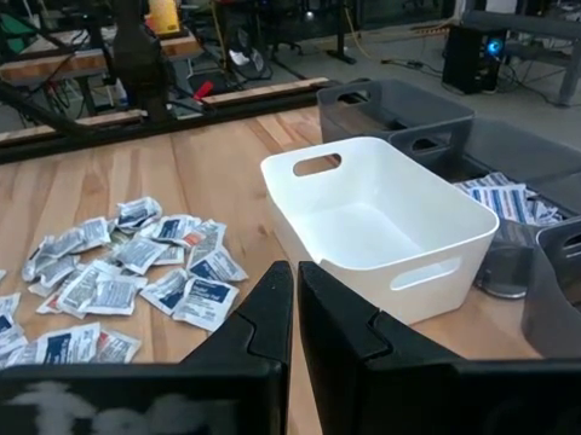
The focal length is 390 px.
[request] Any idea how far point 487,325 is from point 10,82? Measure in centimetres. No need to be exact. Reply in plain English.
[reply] Approximately 187 centimetres.
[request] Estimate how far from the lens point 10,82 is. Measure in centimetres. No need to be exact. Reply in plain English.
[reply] It's roughly 151 centimetres from the lens.
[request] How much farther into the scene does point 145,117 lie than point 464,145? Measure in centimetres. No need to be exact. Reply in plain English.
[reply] Around 25 centimetres, I think.
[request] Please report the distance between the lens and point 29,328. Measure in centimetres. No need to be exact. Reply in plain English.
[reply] I'd say 33 centimetres.
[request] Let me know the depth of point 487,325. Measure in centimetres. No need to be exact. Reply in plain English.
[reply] Depth: 31 centimetres.
